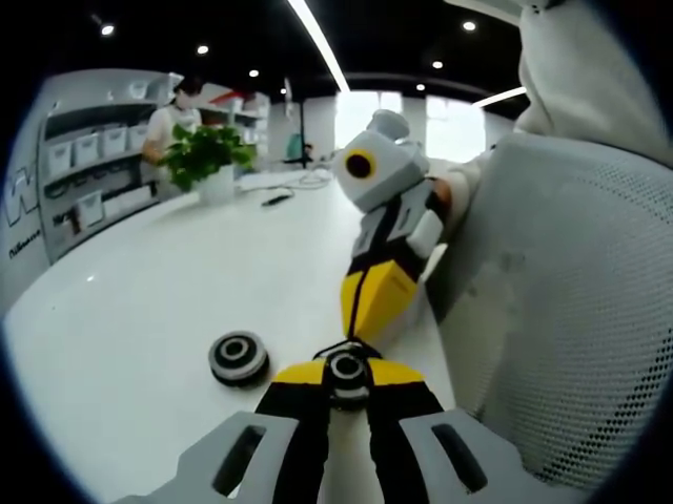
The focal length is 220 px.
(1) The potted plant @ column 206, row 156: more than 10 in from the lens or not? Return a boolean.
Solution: true
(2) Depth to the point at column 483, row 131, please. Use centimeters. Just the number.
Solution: 411.5
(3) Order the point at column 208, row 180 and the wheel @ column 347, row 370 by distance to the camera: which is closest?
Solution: wheel @ column 347, row 370
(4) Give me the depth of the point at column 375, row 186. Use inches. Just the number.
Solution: 7.4
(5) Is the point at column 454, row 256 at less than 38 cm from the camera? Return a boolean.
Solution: true
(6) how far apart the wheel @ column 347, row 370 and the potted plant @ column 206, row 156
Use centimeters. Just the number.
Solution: 73.5
